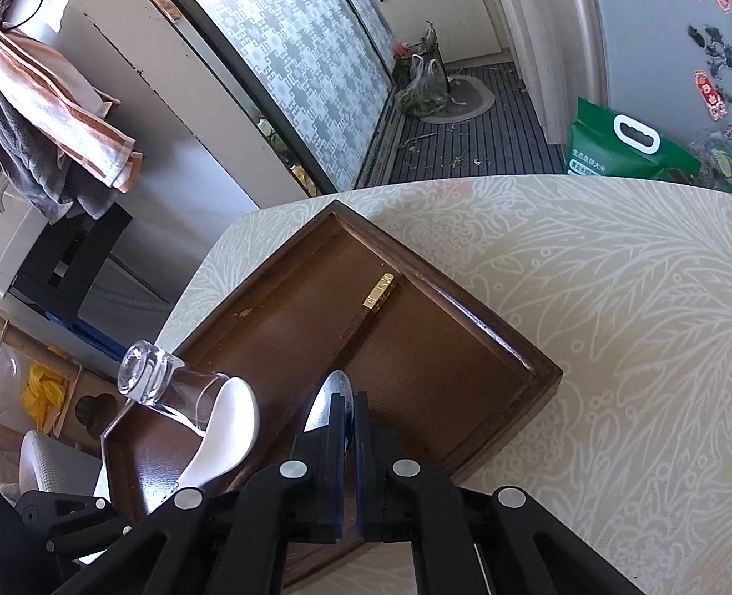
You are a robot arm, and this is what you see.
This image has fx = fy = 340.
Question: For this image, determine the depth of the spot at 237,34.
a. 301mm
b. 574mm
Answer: b

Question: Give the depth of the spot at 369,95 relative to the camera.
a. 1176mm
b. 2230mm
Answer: a

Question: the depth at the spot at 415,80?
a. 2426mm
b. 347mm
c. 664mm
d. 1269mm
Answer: d

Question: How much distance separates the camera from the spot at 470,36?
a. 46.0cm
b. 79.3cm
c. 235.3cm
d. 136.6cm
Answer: d

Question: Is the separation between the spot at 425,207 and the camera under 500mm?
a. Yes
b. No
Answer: a

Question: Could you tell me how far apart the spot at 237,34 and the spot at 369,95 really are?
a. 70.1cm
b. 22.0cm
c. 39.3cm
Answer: a

